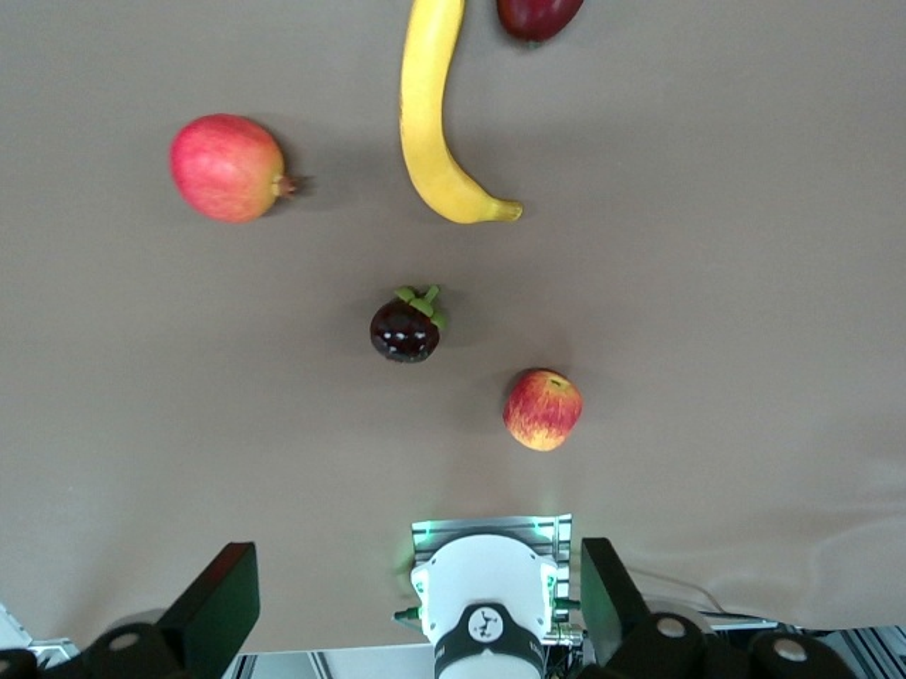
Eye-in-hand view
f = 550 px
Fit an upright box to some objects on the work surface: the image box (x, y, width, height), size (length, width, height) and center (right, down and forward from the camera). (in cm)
1. red pomegranate: [170, 113, 126, 111]; [7.2, 6.6, 6.9]; [-16.1, -13.2, 41.1] cm
2. red yellow apple: [503, 369, 80, 82]; [6.6, 5.9, 6.1]; [8.3, 5.7, 52.8] cm

